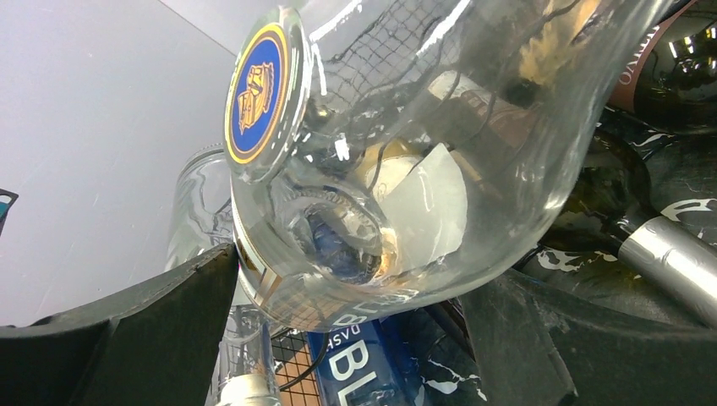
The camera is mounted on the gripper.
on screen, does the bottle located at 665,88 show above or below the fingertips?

above

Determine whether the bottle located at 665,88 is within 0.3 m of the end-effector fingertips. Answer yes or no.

yes

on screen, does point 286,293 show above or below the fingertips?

below

